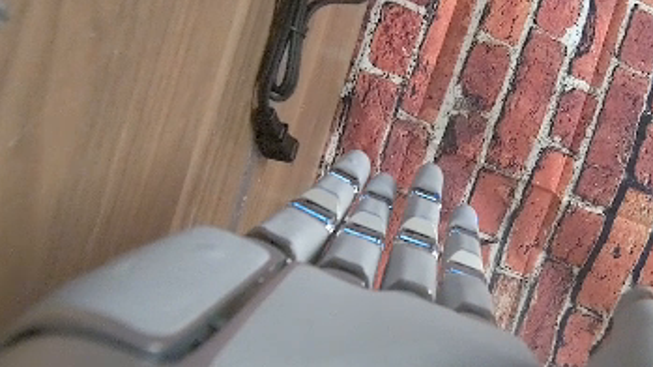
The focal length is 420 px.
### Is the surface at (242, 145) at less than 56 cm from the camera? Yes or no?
Yes

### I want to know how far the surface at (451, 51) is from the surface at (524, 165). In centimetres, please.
18.4

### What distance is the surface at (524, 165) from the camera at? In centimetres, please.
55.2

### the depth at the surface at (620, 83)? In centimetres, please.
52.2

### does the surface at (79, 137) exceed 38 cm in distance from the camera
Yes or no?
No

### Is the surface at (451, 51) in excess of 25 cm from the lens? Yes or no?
Yes

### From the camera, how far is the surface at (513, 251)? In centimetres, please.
57.8

